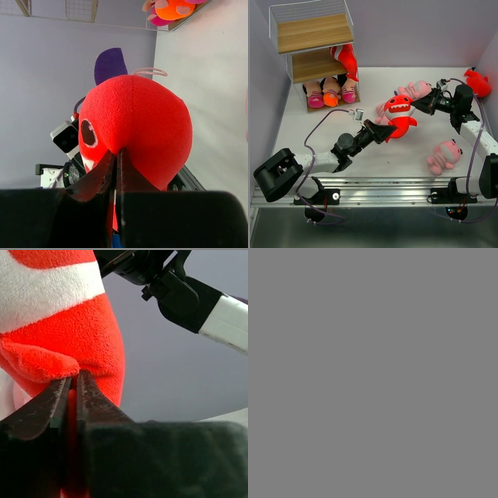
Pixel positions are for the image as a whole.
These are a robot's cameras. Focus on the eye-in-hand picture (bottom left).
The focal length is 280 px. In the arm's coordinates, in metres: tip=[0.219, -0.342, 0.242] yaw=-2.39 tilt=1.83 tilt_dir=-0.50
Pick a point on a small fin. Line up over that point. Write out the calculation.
Small fin: at (39, 360)
Spot straight below the gripper: (75, 374)
Gap right in the picture ≈ -0.023 m
Gap up in the picture ≈ -0.014 m (measured parallel to the ground, though from here the point appears above the landing spot)
Picture right, in the arm's axes = (cos(yaw), sin(yaw)) = (cos(-2.39), sin(-2.39)) = (-0.731, -0.683)
Picture up, in the arm's axes = (-sin(yaw), cos(yaw)) = (0.683, -0.731)
Move = gap right × picture right + gap up × picture up = -0.023 × (-0.731, -0.683) + (-0.014) × (0.683, -0.731) = (0.007, 0.026) m
Goal = tip + move = (0.219, -0.342) + (0.007, 0.026) = (0.226, -0.316) m
Length of the move = √(0.007² + 0.026²) = 0.027 m
Lined up to begin with (within 0.02 m)? 0.027 ≥ 0.02, so no
